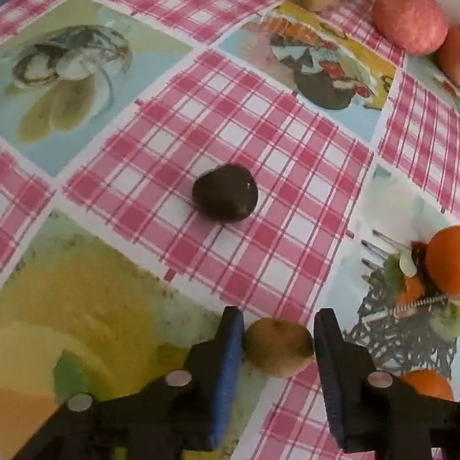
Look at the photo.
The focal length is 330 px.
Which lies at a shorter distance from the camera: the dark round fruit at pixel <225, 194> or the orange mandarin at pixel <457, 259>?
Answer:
the dark round fruit
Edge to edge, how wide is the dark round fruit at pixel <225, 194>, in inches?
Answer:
1.1 in
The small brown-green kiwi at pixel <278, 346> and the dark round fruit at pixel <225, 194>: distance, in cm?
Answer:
6.2 cm
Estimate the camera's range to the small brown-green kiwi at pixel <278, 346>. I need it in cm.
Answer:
11.4 cm
